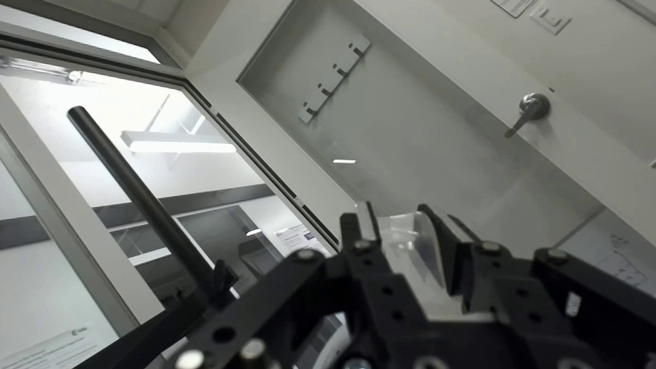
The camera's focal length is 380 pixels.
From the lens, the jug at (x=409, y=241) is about 173 mm away.
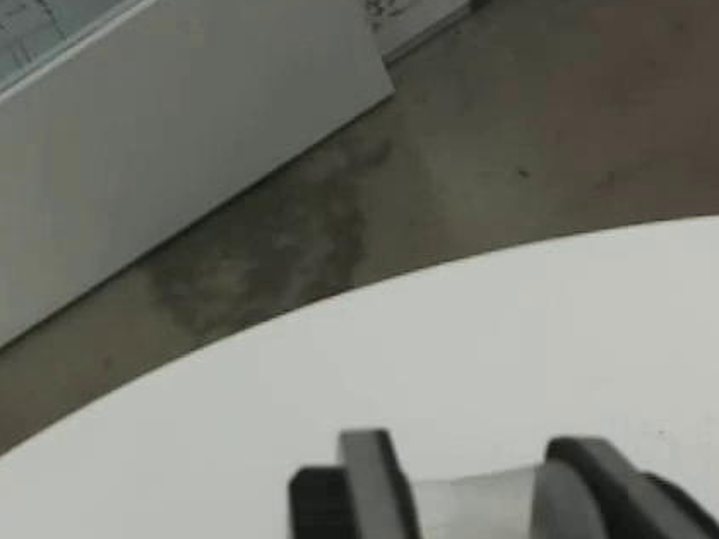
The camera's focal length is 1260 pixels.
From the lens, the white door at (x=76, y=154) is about 1687 mm away.
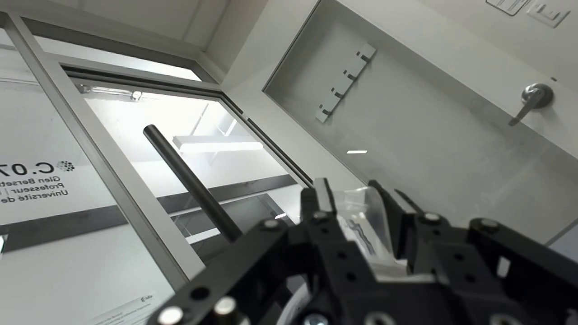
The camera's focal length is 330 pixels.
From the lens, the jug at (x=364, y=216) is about 173 mm away.
